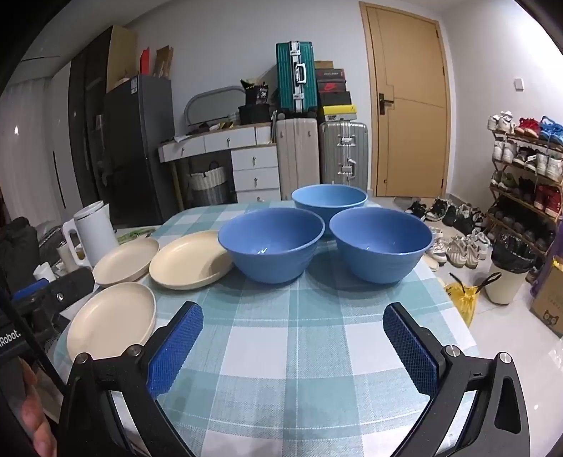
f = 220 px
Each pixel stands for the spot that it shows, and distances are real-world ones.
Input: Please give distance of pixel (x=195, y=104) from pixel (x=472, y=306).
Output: A straight line from pixel (x=195, y=104) to pixel (x=472, y=306) would be 244.2 cm long.
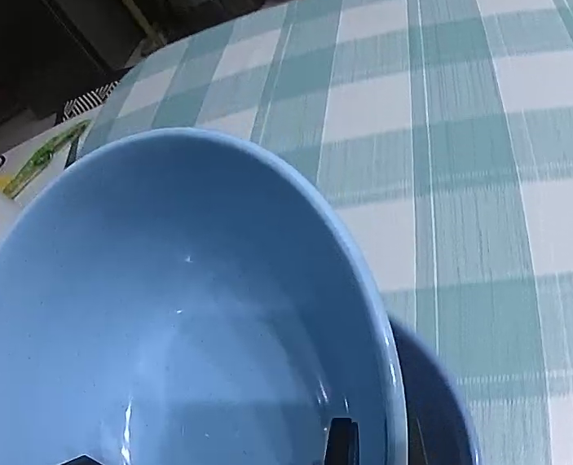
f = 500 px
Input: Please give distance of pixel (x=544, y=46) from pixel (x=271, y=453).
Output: A straight line from pixel (x=544, y=46) to pixel (x=271, y=453) would be 40.7 cm long.
